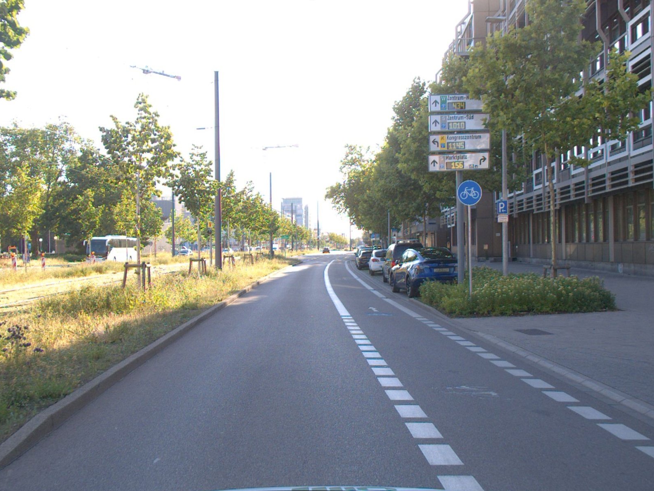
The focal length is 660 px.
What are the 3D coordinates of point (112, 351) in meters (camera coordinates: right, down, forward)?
(-2.90, 1.36, 8.84)

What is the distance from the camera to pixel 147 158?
57.5ft

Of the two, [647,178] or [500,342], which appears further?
[647,178]

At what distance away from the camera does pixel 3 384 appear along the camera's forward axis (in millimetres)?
7029

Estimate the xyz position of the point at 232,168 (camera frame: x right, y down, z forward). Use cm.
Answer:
(-549, -426, 3811)

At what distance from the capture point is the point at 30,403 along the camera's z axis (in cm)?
586

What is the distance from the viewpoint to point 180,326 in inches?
456

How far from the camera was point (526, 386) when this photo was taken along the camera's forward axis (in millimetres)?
7367

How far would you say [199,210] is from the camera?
26.6 metres

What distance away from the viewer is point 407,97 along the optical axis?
3806 cm

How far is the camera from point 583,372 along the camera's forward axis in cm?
819

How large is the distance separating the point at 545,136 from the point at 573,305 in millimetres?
4373

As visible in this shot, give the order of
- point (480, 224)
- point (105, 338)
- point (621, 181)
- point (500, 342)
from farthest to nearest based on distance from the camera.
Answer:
point (480, 224), point (621, 181), point (500, 342), point (105, 338)

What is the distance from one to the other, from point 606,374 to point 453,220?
2153 inches

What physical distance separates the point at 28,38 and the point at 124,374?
3851 mm

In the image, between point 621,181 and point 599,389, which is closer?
point 599,389

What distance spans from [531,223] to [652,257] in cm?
1916

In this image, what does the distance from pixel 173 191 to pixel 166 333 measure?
1671 centimetres

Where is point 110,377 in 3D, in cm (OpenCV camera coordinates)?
(-237, 138, 717)

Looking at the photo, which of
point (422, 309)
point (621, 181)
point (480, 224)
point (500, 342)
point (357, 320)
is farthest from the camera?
point (480, 224)

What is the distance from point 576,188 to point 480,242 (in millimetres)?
20078

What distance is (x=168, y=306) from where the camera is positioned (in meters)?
15.8

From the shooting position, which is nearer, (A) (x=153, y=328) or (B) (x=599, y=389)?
(B) (x=599, y=389)
